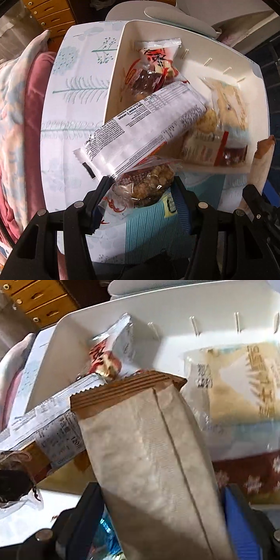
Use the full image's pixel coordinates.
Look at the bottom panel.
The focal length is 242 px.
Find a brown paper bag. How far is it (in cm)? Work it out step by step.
Location: (162, 477)
Edge pixels: (107, 507), (213, 473)
Size in the image = sqrt((213 - 107)^2 + (507 - 473)^2) = 111 px
Real size ≈ 5.3 cm
Depth = focal length * real size / size in the image = 242 * 5.3 / 111 = 11.6 cm
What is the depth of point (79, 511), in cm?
8.8
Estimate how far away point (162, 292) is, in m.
0.265
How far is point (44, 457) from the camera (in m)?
0.182
